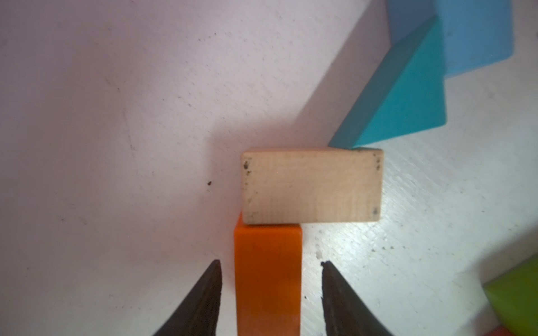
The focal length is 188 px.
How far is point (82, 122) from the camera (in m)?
0.100
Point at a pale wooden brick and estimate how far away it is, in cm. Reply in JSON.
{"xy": [311, 185], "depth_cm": 7.8}
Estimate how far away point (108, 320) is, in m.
0.116
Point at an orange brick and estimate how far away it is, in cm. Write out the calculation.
Position in the image: (267, 290)
Edge pixels: (234, 274), (301, 274)
Span in the image = 301 − 234 = 67 px
Physical span ≈ 2.9 cm
Depth = focal length × physical span ÷ span in the image = 188 × 2.9 ÷ 67 = 8.1 cm
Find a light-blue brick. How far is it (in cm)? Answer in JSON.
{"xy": [477, 37], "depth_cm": 7.0}
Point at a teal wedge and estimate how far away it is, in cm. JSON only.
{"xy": [407, 101], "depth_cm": 7.3}
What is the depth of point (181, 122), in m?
0.100
